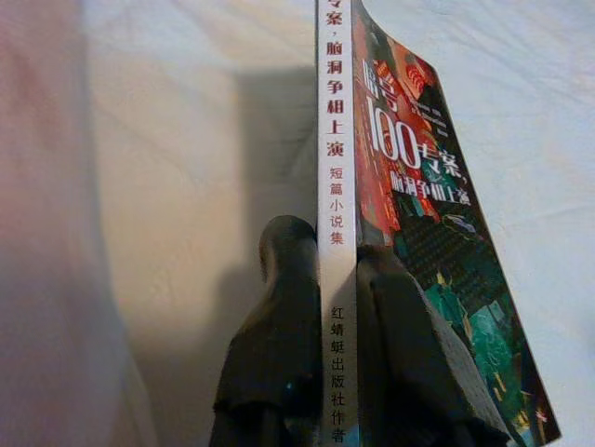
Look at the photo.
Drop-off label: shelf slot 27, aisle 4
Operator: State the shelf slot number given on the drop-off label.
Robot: The shelf slot number is 27.
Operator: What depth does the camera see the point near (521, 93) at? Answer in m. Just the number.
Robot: 0.266
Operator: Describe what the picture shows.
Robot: A dark two-fingered gripper holds a paperback book with Chinese text on its spine and colorful cover, above a pale cloth surface.
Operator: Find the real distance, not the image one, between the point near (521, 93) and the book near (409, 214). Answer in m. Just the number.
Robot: 0.177
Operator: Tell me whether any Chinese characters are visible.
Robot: Yes, there are.
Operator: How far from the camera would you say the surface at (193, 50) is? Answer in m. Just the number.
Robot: 0.179
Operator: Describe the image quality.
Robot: Soft, grainy and slightly blurry.
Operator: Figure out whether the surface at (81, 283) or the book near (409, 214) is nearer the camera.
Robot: surface at (81, 283)
